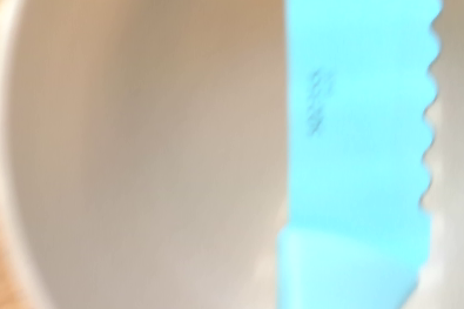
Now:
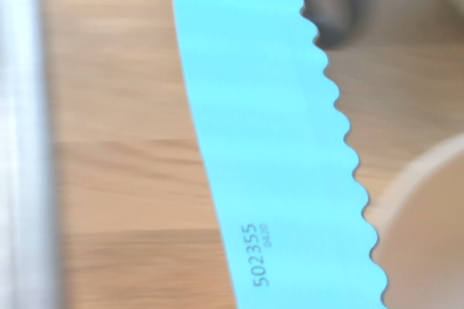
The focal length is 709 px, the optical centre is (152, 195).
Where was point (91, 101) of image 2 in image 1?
out of view
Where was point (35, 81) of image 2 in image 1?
out of view
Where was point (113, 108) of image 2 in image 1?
out of view
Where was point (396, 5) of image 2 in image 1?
out of view
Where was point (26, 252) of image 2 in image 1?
out of view
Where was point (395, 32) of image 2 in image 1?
out of view
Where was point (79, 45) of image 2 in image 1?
out of view
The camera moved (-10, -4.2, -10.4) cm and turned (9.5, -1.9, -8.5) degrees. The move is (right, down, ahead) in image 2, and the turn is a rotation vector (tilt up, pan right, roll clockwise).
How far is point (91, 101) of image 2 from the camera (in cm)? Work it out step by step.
Match in image 1: out of view, so can't triangulate
Estimated depth ≈ 38.9 cm
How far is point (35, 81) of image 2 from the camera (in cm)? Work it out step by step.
Match in image 1: out of view, so can't triangulate
Estimated depth ≈ 39.0 cm
